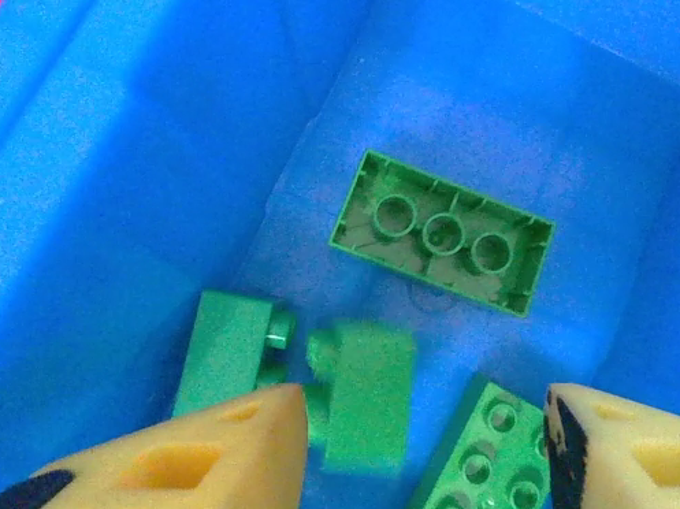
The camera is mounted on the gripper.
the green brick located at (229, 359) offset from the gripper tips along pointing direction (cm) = 4
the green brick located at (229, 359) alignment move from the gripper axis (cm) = left 5, down 3
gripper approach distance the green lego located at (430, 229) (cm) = 8
